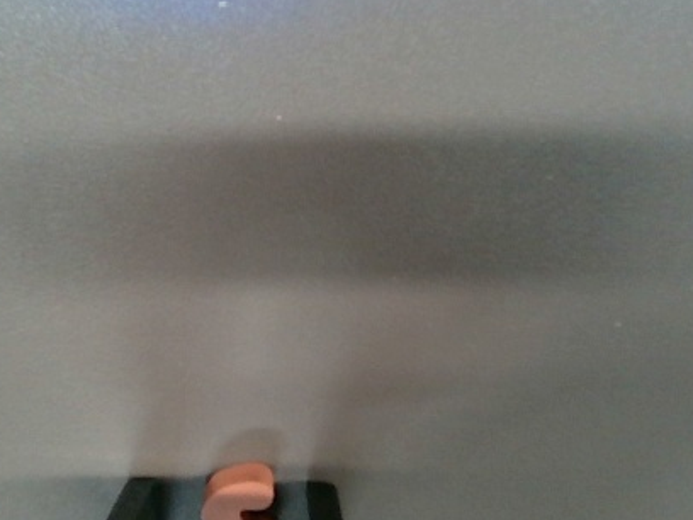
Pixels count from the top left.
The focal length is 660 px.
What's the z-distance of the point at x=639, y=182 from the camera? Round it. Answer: 5 inches.
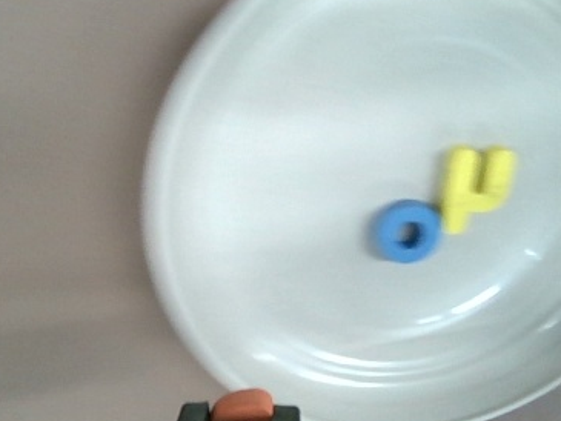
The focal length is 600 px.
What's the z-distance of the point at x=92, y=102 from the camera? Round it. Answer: 8 inches.
